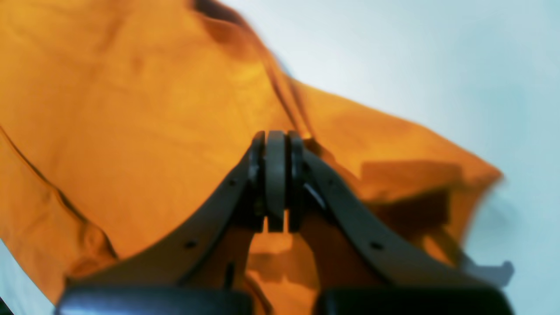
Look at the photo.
<question>Between point (121, 15) and point (465, 137), which is nearer the lens?</question>
<answer>point (465, 137)</answer>
<question>please estimate depth for the fabric at (131, 109)</question>
<answer>193 mm</answer>
<question>Depth-wise, which is further back, point (425, 196) or point (277, 192)?</question>
<answer>point (425, 196)</answer>
